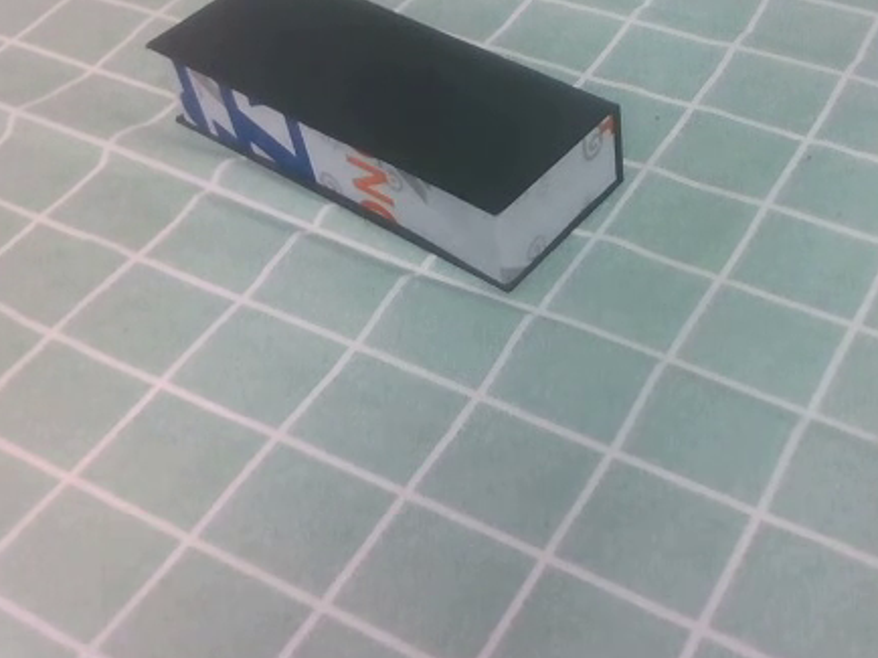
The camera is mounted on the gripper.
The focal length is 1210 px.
(1) check: width of the case < 40 mm?
(a) Yes
(b) No
Solution: (b) No
(2) How far does the camera sit from the case?
(a) 201 mm
(b) 96 mm
(c) 881 mm
(d) 420 mm
Solution: (d) 420 mm
